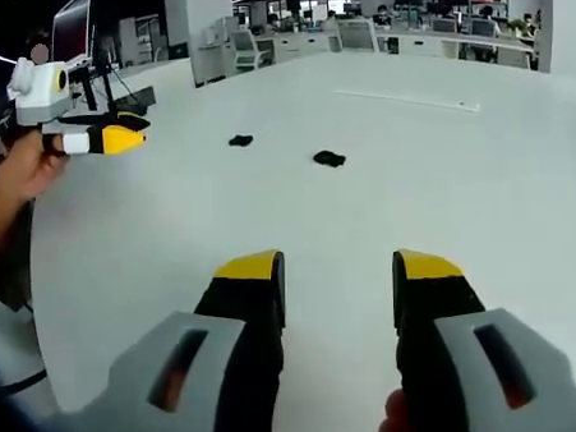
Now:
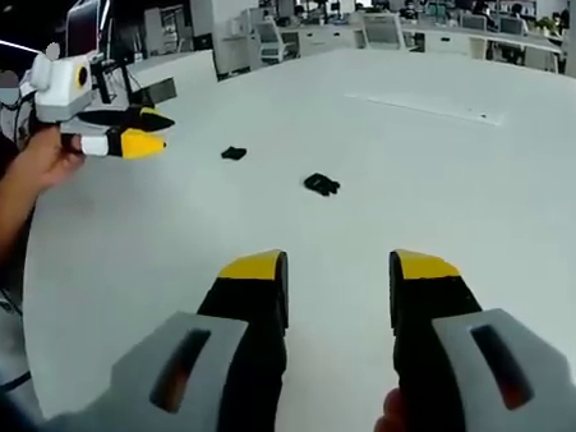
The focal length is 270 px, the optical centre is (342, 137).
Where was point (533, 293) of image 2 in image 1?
[522, 228]
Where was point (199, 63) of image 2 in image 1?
[177, 71]
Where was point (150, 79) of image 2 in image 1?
[129, 88]
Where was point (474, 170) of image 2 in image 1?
[458, 144]
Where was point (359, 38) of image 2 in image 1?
[334, 44]
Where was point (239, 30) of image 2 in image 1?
[214, 38]
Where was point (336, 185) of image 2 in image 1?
[342, 159]
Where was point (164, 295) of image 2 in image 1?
[196, 262]
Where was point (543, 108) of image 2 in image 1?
[515, 96]
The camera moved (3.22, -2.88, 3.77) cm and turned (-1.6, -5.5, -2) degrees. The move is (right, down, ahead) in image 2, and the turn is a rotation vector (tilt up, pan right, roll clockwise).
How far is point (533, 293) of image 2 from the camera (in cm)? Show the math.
Same point in image 1: (522, 228)
Lens distortion: too large to triangulate
Depth: about 12.0 cm
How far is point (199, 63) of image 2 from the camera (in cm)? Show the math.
Same point in image 1: (177, 71)
Lens distortion: too large to triangulate
Depth: about 191.7 cm
